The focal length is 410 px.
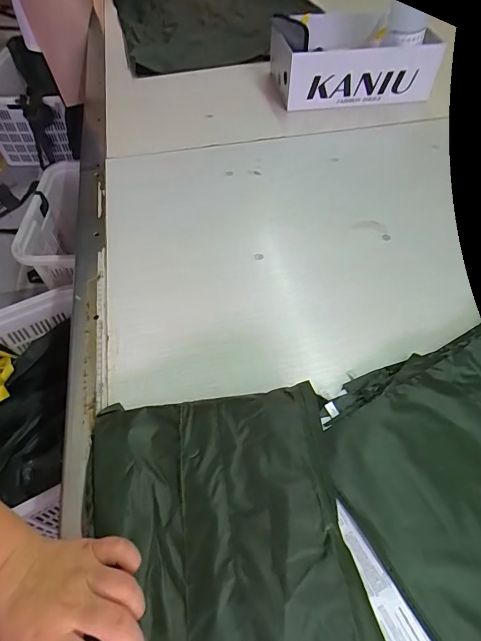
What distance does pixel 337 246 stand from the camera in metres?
0.69

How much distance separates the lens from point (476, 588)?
35.3 cm

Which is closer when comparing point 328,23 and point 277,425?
point 277,425

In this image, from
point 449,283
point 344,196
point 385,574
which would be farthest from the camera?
point 344,196

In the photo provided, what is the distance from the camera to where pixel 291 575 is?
1.011ft

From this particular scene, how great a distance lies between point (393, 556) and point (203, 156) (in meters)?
0.78

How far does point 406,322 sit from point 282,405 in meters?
0.26

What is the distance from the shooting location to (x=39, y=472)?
94.4 cm

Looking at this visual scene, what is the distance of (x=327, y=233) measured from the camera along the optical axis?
28.07 inches

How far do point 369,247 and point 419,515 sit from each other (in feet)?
1.42

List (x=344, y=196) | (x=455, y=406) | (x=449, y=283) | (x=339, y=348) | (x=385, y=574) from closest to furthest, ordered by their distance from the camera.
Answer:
(x=385, y=574) < (x=455, y=406) < (x=339, y=348) < (x=449, y=283) < (x=344, y=196)

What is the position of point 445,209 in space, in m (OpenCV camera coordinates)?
(0.371, -0.200, 0.735)

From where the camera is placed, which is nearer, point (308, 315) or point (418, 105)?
point (308, 315)

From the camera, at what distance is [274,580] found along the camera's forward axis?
1.013ft

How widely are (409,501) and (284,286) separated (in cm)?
33.5

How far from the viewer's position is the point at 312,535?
327 millimetres

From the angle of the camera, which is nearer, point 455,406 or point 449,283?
point 455,406

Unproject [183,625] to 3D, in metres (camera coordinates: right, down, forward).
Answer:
(-0.044, 0.231, 0.309)

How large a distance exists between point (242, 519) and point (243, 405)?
11.5cm

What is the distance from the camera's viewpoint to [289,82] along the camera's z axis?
100.6cm

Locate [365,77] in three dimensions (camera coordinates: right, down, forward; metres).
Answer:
(0.313, -0.606, 1.014)

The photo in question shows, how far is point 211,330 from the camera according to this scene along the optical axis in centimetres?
56.2

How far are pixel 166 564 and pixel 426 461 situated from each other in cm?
27.6
